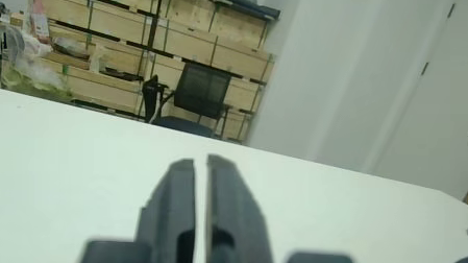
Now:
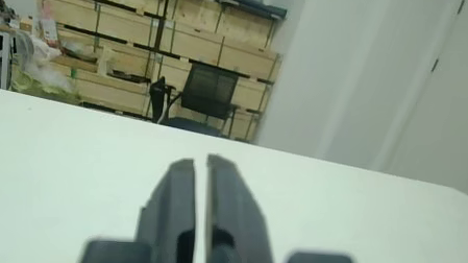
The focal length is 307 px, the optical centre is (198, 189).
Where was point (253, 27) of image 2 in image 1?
[247, 27]
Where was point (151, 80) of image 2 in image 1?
[144, 79]
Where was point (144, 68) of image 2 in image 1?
[137, 66]
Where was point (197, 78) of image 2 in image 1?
[190, 78]
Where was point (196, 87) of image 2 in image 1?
[189, 86]
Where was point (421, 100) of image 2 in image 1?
[411, 103]
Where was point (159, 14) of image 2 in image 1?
[153, 11]
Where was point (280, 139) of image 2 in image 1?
[272, 139]
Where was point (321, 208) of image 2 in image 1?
[312, 210]
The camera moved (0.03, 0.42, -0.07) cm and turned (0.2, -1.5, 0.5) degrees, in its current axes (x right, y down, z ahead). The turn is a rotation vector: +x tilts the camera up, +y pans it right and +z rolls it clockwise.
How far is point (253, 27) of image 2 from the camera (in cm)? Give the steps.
Same point in image 1: (247, 27)
Lens distortion: small
Corrected for the turn = (247, 27) rotated by (-0.2, 1.5, -0.5) degrees = (254, 27)
Disparity in x = 254 − 253 = 1 px, too small to triangulate
Depth by eye ≈ 256.3 cm
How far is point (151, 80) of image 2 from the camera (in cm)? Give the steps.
Same point in image 1: (144, 79)
Lens distortion: small
Corrected for the turn = (144, 79) rotated by (-0.2, 1.5, -0.5) degrees = (151, 81)
Disparity in y = 81 − 80 = 1 px, too small to triangulate
Depth by eye ≈ 248.6 cm
